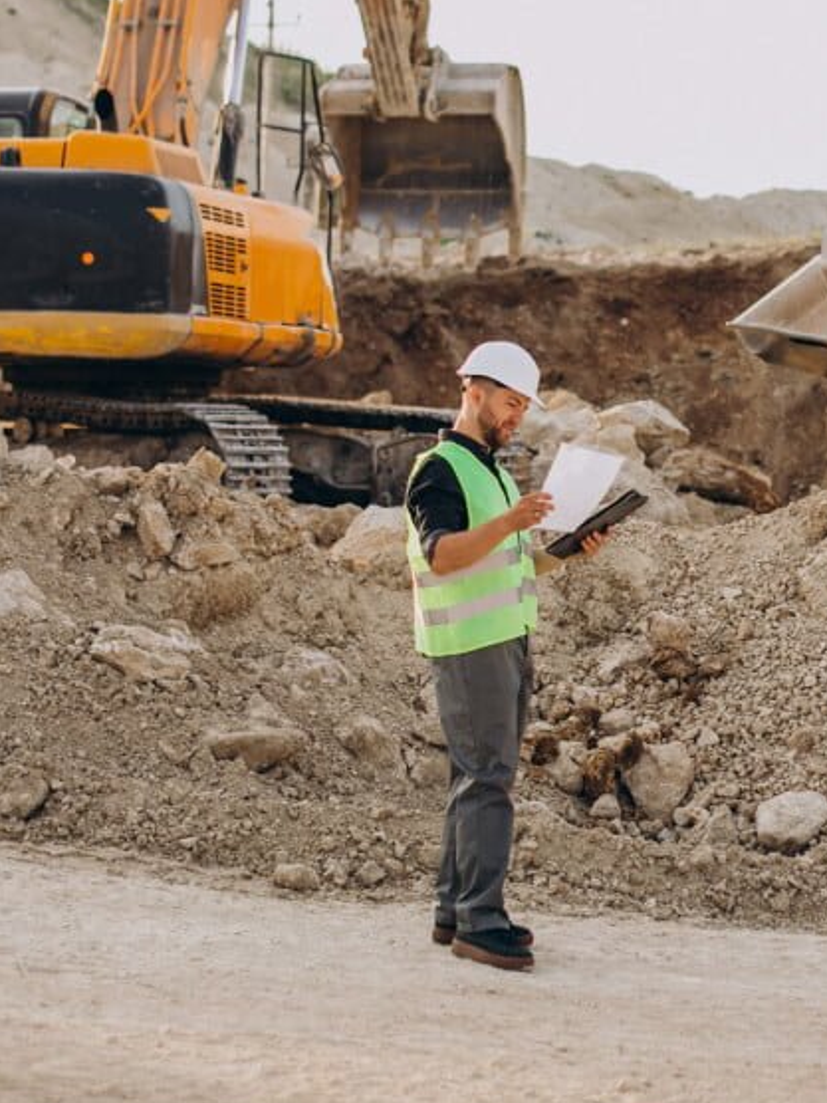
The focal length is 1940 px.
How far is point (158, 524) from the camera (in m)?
6.977
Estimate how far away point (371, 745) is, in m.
6.164
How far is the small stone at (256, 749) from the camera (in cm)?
588.3
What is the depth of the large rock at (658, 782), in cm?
607.8
